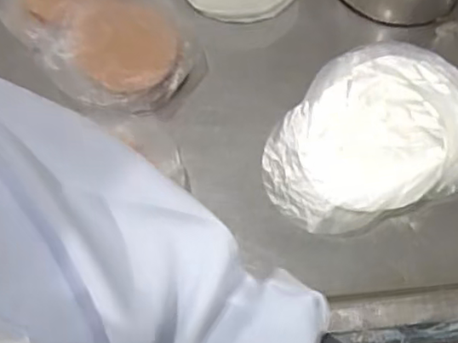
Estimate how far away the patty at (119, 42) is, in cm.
54.8
